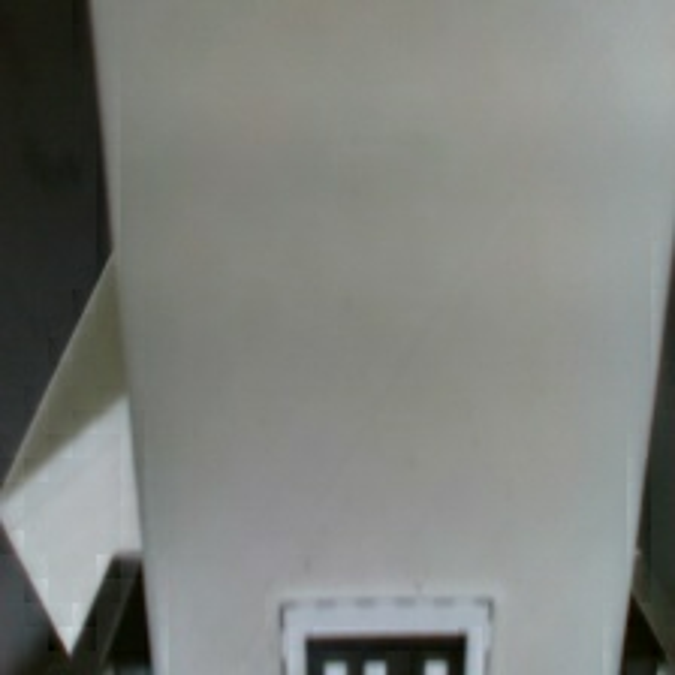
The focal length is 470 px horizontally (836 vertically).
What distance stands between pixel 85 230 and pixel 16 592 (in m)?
0.113

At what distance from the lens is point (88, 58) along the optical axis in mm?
192

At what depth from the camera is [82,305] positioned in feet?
0.695

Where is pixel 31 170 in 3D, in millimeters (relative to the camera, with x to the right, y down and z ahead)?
(-128, -38, 197)

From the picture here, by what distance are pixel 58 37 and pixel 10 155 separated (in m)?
0.035

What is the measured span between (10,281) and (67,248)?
26 mm

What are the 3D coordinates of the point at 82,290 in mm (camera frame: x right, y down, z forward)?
(-114, -10, 210)

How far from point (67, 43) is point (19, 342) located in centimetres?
7.8

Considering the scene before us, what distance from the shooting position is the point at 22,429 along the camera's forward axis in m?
0.219

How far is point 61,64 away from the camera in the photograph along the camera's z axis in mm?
191

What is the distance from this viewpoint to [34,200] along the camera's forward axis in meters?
0.200

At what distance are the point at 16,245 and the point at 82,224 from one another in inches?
1.09

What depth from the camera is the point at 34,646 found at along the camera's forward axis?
0.795 feet

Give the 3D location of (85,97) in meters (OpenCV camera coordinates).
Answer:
(-0.105, -0.054, 0.195)

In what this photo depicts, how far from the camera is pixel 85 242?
207 millimetres

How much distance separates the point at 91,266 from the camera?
209 mm

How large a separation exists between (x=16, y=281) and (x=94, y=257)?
33 mm

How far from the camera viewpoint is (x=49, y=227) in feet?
0.666
